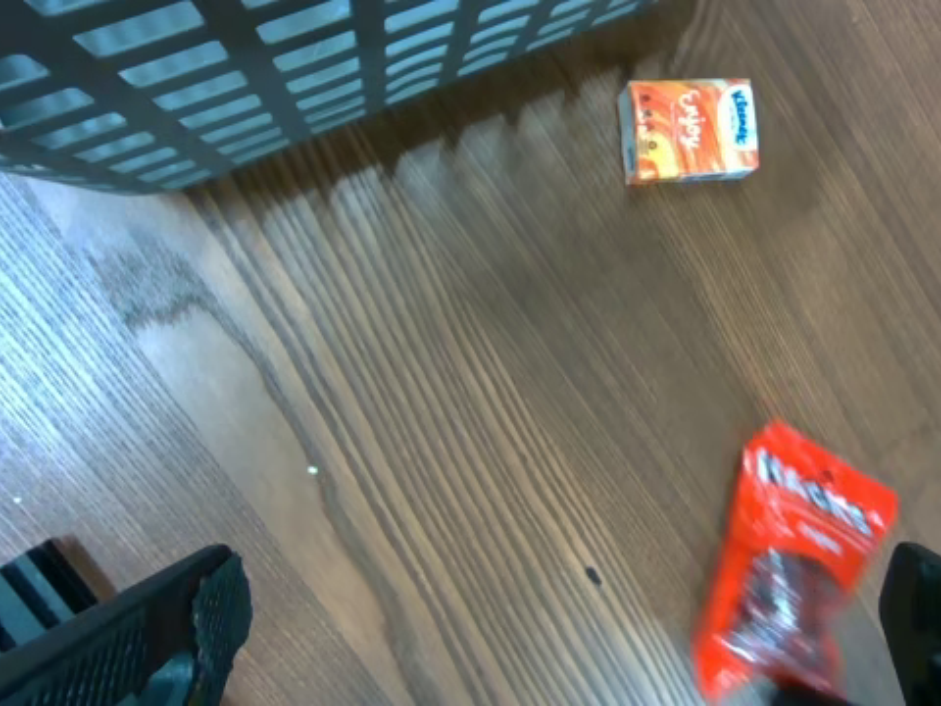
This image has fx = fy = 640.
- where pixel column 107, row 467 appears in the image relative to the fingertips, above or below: above
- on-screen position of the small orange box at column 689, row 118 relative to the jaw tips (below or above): above
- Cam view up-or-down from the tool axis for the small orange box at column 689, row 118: up
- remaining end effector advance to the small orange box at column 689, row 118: 29.7 centimetres
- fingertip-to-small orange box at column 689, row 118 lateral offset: right by 6.7 centimetres
